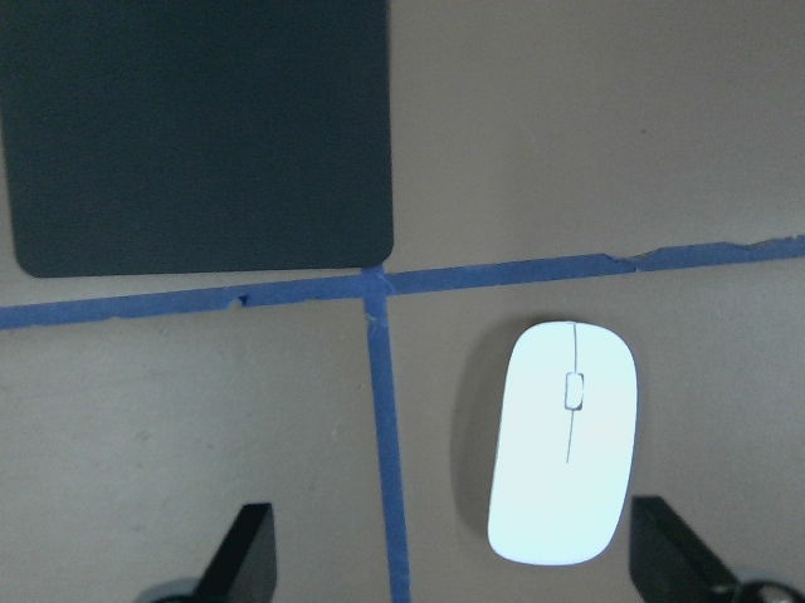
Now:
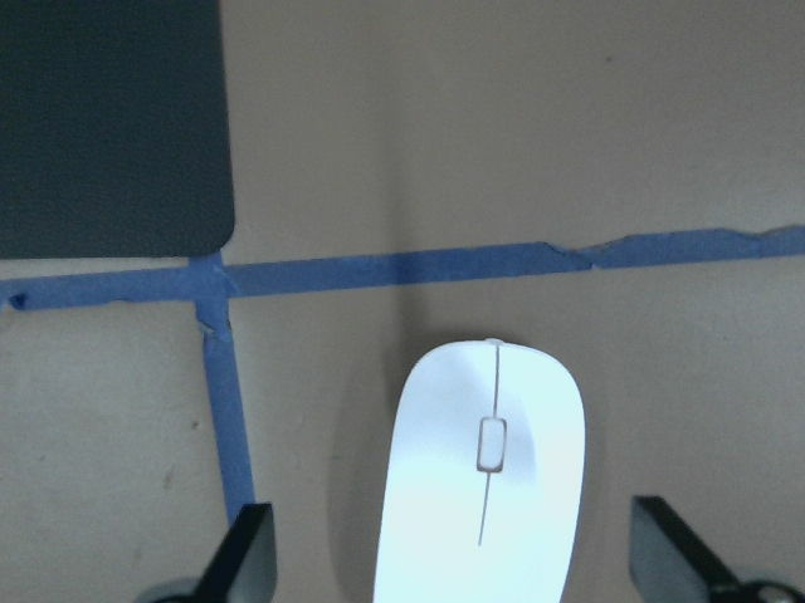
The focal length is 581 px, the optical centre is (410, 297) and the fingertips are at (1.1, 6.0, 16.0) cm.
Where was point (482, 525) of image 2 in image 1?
[569, 448]
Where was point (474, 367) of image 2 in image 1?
[559, 339]
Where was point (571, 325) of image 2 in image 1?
[622, 311]
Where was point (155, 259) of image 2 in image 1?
[338, 269]
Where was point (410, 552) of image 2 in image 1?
[518, 468]
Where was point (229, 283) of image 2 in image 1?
[388, 285]
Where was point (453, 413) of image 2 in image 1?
[546, 371]
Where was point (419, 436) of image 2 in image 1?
[523, 387]
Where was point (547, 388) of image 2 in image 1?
[610, 352]
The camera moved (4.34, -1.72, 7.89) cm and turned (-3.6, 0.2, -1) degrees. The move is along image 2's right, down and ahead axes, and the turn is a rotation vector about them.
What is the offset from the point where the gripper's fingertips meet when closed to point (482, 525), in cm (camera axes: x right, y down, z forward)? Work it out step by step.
Same point in image 1: (569, 448)
Lens distortion: small
Corrected for the turn = (569, 448) rotated by (3.6, -0.2, 1) degrees = (562, 412)
Disparity in y = 412 - 525 = -113 px
Pixels from centre = 412 - 297 = 115 px
Depth = (focal length * move down - pixels from centre * move ahead) / disparity = (581 * (-1.72) - 115 * 7.89) / (-113) = (-999.32 - 907.35) / (-113) = -1906.67 / (-113) = 16.9 cm
Right of the camera = (x - centre x) * depth / focal length = (482 - 410) * 16.9 / 581 = 2.1 cm
Down from the camera = (y - centre y) * depth / focal length = (525 - 297) * 16.9 / 581 = 6.6 cm
Offset = (right, down, depth) - fingertips = (2.1, 6.6, 16.9) - (1.1, 6.0, 16.0) = (1.0, 0.6, 0.9) cm
Would closing now pinch that exact spot? maybe
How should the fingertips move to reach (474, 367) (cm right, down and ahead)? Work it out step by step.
Same point in image 1: (559, 339)
Lens distortion: small
Corrected for the turn = (559, 339) rotated by (3.6, -0.2, 1) degrees = (556, 305)
Disparity in x = 556 - 474 = 82 px
Pixels from centre = 556 - 410 = 146 px
Depth = (focal length * move right - pixels from centre * move ahead) / disparity = (581 * 4.34 - 146 * 7.89) / 82 = (2521.54 - 1151.94) / 82 = 1369.6 / 82 = 16.7 cm
Right of the camera = (x - centre x) * depth / focal length = (474 - 410) * 16.7 / 581 = 1.8 cm
Down from the camera = (y - centre y) * depth / focal length = (367 - 297) * 16.7 / 581 = 2.0 cm
Offset = (right, down, depth) - fingertips = (1.8, 2.0, 16.7) - (1.1, 6.0, 16.0) = (0.7, -4.0, 0.7) cm
Would closing now pinch that exact spot? no
